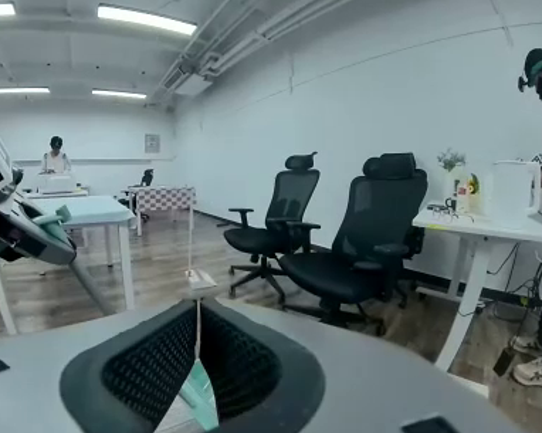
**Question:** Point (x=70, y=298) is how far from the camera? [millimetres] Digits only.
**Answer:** 1136

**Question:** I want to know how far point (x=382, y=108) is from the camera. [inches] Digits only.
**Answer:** 78.2

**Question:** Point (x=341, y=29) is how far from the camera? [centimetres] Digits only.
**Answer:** 203.7

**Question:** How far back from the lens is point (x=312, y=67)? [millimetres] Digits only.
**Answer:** 2405

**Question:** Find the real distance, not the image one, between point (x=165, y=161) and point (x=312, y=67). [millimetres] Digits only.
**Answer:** 4441

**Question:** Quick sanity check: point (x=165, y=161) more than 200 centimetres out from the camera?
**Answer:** Yes.

